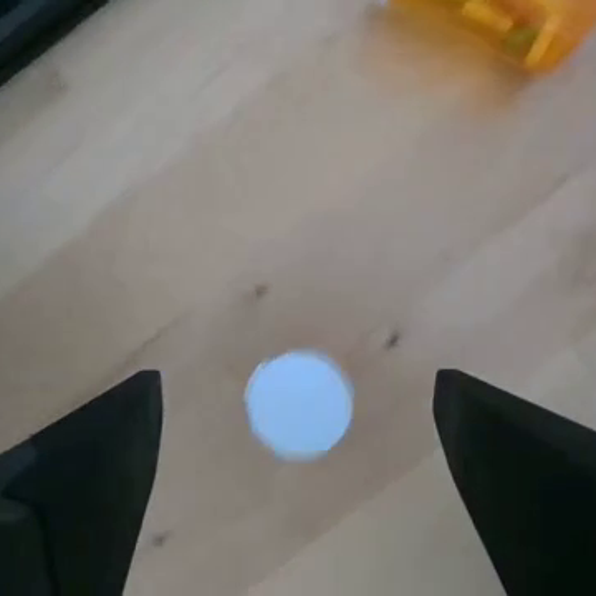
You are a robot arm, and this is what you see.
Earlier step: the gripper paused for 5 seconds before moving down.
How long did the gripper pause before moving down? 5 seconds
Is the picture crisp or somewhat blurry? Somewhat blurry
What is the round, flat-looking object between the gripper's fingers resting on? A wooden surface
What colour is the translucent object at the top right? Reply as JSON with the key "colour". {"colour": "orange"}
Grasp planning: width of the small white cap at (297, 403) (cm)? 2.7 cm or so.
